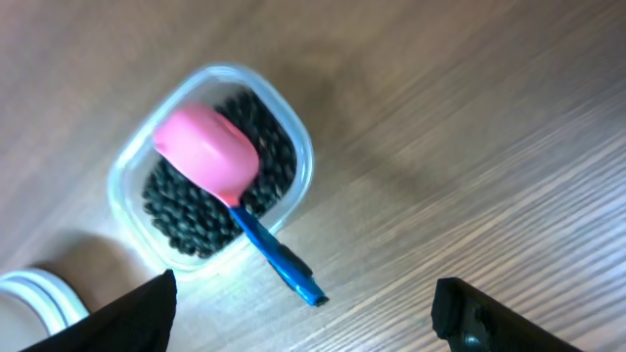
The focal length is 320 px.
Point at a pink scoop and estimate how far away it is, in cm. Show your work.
Location: (201, 143)
Edges: (169, 116), (249, 184)
Size in pixels = sqrt((249 - 169)**2 + (184 - 116)**2) = 105 px
Actual size ~ 6.8 cm
Depth = focal length * actual size / size in pixels = 320 * 6.8 / 105 = 20.7 cm
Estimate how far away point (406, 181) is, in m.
0.259
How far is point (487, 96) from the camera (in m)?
0.238
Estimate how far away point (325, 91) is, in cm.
27.0
